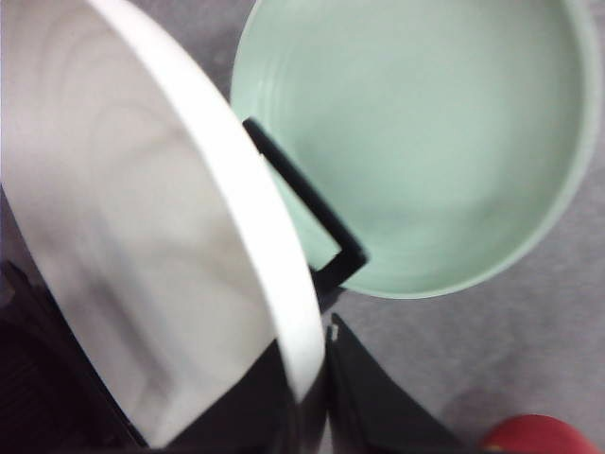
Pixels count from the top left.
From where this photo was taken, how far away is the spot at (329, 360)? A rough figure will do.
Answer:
100 mm
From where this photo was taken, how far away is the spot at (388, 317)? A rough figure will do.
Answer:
306 mm
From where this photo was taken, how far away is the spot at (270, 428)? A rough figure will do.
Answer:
74 mm
